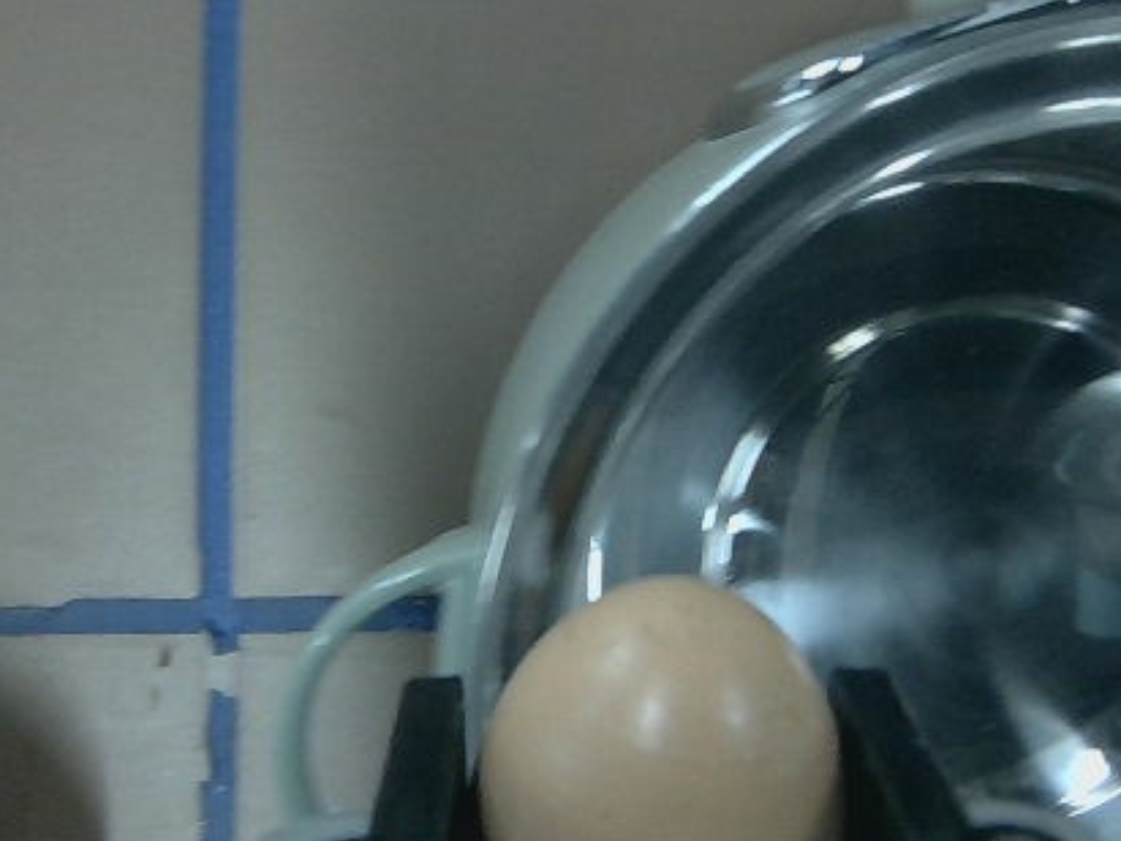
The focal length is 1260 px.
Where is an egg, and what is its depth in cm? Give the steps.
Location: (662, 757)
Edges: (480, 763), (836, 763)
Size in the image = 836 − 480 = 356 px
True size ≈ 3.9 cm
Depth = focal length × true size / size in the image = 1260 × 3.9 / 356 = 13.8 cm
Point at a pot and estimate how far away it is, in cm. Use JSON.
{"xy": [994, 357], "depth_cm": 30.6}
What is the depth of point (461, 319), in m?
0.353
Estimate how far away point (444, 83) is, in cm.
35.0
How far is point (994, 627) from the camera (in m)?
0.311
